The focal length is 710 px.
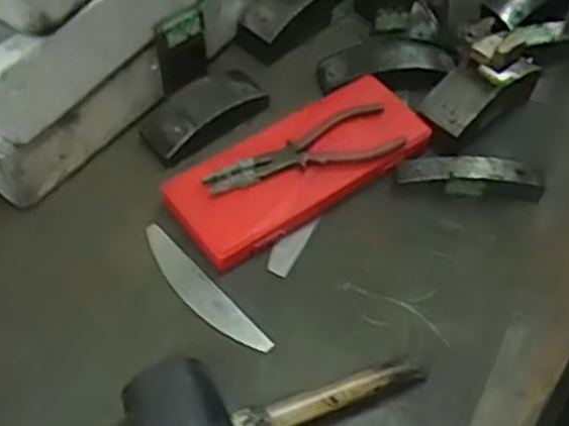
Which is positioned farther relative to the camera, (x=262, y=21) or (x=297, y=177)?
(x=262, y=21)

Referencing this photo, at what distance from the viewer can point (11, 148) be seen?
58.4cm

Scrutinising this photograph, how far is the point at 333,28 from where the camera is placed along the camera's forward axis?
77.9 cm

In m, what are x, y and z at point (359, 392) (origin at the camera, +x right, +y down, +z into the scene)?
(0.057, 0.137, 0.545)

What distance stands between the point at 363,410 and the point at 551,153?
0.512 m

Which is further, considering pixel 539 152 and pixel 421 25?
pixel 539 152

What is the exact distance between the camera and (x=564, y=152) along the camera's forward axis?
0.916 m

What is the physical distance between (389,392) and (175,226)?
0.235 meters

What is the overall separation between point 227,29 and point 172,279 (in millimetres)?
289

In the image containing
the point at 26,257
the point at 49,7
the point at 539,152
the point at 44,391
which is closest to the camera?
the point at 49,7

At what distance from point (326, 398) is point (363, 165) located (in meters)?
0.229

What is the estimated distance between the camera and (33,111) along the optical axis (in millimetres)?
556

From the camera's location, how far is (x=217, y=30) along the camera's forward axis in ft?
2.456

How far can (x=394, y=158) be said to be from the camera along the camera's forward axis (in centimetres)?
67.4

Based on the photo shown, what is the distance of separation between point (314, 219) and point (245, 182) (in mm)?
71

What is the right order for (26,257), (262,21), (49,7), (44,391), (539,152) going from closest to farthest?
(49,7)
(44,391)
(26,257)
(262,21)
(539,152)

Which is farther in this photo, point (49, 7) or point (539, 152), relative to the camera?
point (539, 152)

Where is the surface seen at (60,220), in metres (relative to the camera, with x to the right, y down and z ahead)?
(-0.210, 0.007, 0.662)

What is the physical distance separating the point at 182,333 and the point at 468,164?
0.304 meters

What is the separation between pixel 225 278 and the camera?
0.617 meters

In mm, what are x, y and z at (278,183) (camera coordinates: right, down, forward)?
(-5, -27, 637)

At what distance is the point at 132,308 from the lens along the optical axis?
60.9cm

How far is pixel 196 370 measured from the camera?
516 mm
